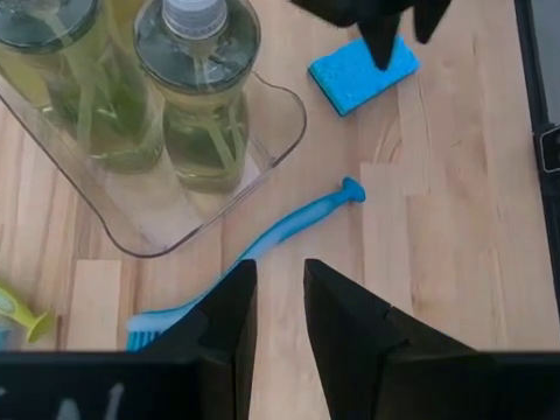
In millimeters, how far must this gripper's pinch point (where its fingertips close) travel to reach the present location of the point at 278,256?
255

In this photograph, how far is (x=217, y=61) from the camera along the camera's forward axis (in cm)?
17.7

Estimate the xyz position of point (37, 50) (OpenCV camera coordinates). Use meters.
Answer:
(-0.117, -0.077, 0.172)

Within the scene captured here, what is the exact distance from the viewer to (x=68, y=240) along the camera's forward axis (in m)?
0.336

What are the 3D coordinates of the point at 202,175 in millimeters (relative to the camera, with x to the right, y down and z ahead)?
(-64, -28, 306)

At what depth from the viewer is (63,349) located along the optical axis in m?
0.317

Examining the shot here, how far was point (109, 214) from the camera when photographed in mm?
347

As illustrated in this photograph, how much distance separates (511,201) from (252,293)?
1.359 ft

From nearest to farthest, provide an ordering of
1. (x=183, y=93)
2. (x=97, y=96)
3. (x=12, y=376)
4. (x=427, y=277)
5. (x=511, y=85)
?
(x=12, y=376), (x=183, y=93), (x=97, y=96), (x=427, y=277), (x=511, y=85)

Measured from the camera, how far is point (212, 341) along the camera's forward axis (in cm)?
6.1

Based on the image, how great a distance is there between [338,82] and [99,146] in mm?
242

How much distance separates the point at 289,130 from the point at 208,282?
0.572 feet

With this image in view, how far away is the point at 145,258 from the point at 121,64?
0.177m

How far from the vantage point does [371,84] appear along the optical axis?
15.70 inches

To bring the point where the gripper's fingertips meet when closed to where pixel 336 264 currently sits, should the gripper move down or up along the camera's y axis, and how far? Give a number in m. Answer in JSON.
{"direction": "down", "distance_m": 0.032}

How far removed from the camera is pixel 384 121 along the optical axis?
41.0 centimetres

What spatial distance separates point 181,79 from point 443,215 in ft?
1.030

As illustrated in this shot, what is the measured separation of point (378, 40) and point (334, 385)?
267 mm

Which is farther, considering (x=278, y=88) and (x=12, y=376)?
(x=278, y=88)

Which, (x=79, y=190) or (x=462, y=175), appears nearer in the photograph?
(x=79, y=190)

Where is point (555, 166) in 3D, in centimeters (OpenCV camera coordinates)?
(27.6, -4.4, 40.2)

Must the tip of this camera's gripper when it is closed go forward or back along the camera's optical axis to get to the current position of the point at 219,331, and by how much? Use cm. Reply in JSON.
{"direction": "back", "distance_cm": 4.6}

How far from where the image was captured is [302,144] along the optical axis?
39.1cm

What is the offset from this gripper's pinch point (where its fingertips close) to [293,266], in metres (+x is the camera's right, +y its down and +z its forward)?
(0.011, 0.034, 0.254)

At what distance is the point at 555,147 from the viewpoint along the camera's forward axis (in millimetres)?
403

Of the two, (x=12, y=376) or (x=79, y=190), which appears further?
(x=79, y=190)

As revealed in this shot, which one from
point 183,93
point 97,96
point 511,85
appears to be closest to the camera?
point 183,93
